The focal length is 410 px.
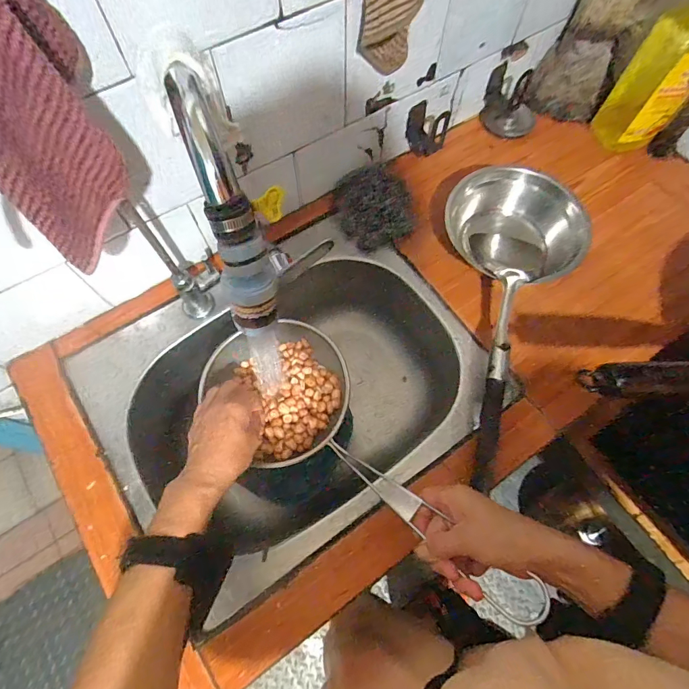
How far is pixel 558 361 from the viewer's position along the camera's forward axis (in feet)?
1.803

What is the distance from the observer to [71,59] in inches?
11.90

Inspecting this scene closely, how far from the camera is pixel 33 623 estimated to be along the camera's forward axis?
110.1 centimetres

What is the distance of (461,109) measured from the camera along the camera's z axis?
668mm

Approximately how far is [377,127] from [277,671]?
1259mm

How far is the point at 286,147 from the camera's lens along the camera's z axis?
1.724ft

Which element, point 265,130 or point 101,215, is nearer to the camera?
point 101,215

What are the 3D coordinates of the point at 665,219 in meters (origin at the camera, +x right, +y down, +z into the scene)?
(0.513, -0.200, 0.656)

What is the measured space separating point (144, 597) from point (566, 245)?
0.617 metres

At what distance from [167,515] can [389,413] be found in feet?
1.362

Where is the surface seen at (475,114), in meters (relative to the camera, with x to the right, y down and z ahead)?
(0.224, -0.393, 0.701)

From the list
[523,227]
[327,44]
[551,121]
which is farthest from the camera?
[551,121]

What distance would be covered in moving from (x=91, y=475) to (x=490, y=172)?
62.3cm

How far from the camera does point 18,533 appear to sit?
1147mm

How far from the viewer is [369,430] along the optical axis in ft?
2.260

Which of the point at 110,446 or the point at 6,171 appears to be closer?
the point at 6,171

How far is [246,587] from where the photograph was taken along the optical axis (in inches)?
17.28

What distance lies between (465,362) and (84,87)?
0.489m

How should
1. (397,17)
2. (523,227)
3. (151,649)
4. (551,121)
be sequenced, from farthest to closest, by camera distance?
1. (551,121)
2. (523,227)
3. (397,17)
4. (151,649)

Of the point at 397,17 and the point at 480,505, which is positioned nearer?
the point at 480,505

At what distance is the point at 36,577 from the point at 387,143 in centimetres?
141.2

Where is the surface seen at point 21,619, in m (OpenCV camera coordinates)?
(-0.855, 0.728, 1.088)

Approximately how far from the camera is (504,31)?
0.591 meters
